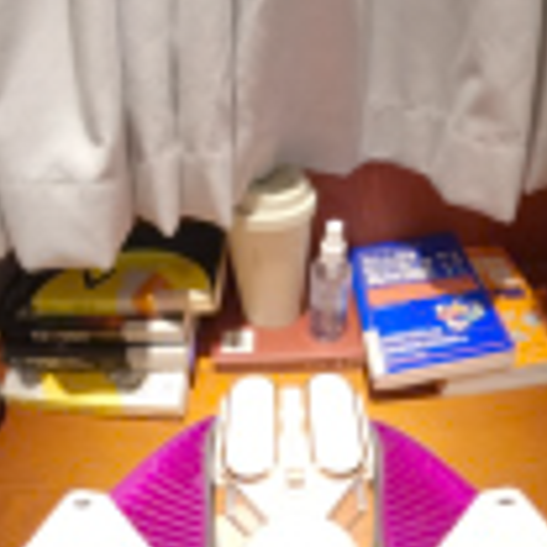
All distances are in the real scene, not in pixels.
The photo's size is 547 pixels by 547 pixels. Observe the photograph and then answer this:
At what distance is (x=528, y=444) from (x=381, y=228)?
12.53 inches

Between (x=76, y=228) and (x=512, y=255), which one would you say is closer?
(x=76, y=228)

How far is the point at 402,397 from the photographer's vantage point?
0.448 metres

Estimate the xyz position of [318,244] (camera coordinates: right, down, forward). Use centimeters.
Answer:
(5.5, -3.6, 56.7)

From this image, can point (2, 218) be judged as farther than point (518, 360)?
No

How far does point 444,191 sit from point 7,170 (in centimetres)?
37.2

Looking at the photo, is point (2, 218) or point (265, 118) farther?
point (265, 118)

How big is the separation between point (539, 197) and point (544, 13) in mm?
285

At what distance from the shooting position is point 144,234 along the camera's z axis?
0.548 m

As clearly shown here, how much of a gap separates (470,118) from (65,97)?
319 mm

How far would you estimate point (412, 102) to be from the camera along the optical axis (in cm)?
44.0

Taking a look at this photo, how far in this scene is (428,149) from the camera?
445 mm

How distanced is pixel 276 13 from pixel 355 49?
96 millimetres

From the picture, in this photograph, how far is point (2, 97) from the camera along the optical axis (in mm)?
272

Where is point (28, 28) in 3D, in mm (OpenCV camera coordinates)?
(-175, -169, 257)

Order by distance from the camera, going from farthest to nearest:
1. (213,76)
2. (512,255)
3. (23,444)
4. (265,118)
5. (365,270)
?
1. (512,255)
2. (365,270)
3. (23,444)
4. (265,118)
5. (213,76)

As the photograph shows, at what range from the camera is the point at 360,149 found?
0.474 m

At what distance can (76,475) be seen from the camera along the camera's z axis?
380 millimetres

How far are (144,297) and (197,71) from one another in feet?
0.778

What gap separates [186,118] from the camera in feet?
1.043

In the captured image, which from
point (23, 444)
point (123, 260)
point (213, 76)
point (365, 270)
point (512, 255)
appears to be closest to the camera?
point (213, 76)

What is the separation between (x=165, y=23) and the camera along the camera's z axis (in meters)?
0.270

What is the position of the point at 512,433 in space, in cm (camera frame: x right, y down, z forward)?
(23.6, 16.3, 39.4)
